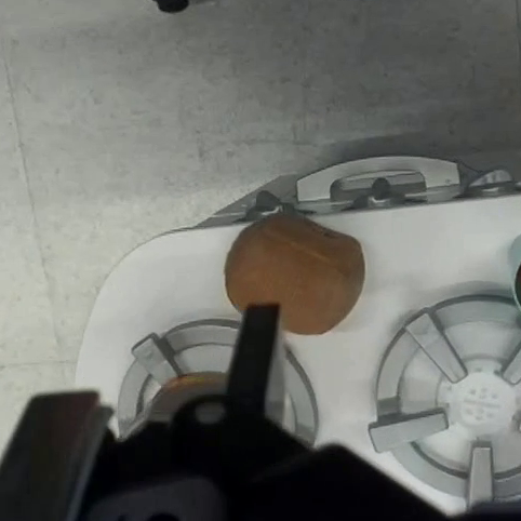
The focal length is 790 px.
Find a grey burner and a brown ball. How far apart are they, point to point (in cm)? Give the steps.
Grey burner: pixel (482, 395), depth ≈ 49.4 cm
Brown ball: pixel (295, 262), depth ≈ 43.2 cm
Gap in the image plane ≈ 14.0 cm
Depth gap = 49.4 - 43.2 = 6.2 cm
Straight-line distance = √(gap in the image plane² + depth gap²) = √(14.0² + 6.2²) = 15.3 cm
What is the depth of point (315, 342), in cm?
51.1
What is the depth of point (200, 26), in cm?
93.1
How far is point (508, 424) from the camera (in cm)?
49.9
